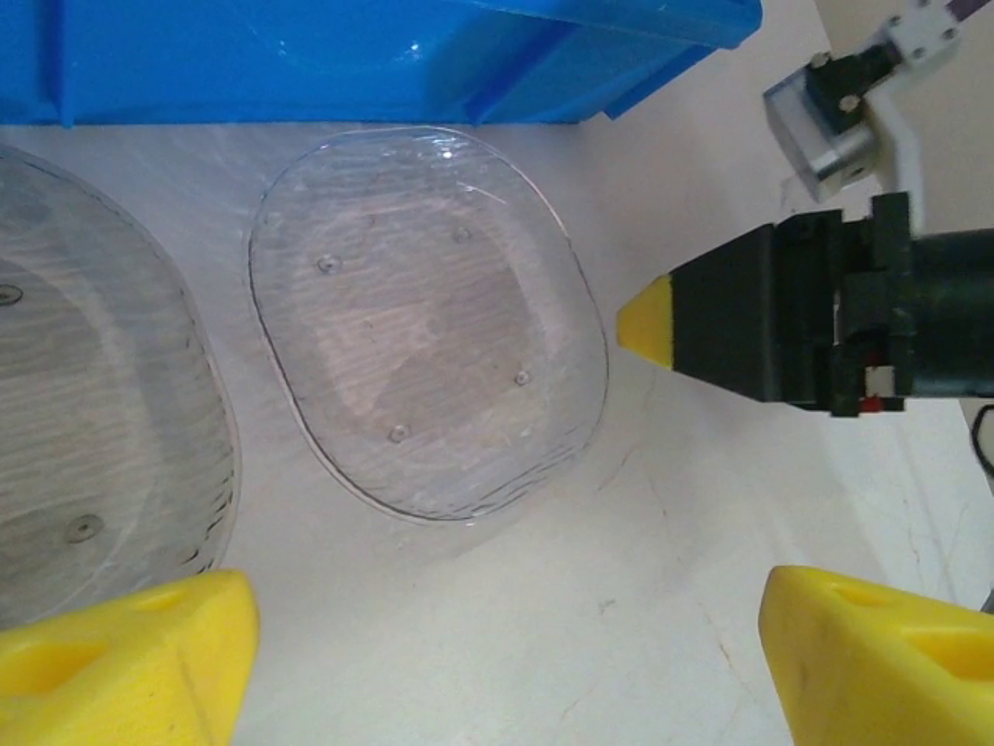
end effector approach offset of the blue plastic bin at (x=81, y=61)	101 mm
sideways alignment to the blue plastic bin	Left by 107 mm
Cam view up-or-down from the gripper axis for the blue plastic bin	Up
